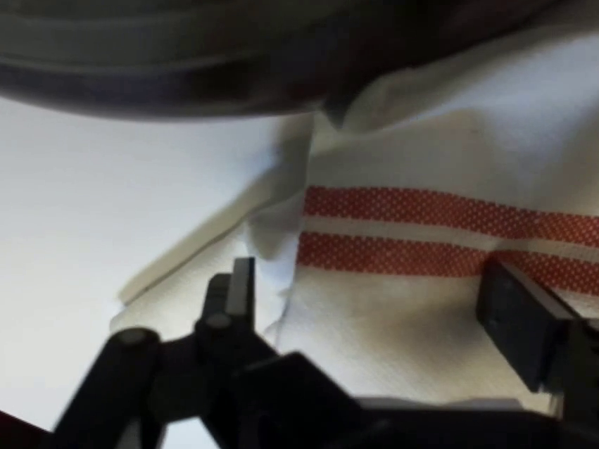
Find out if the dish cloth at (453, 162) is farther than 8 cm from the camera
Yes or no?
Yes.

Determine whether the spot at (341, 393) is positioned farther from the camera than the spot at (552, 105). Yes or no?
No.

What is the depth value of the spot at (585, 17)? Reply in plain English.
13.0 cm from the camera.

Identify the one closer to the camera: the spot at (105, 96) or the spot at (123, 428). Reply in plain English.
The spot at (123, 428), by the look of it.

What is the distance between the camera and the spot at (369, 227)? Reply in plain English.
Roughly 16.7 cm.

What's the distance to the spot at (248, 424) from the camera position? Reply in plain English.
9.8 cm or so.

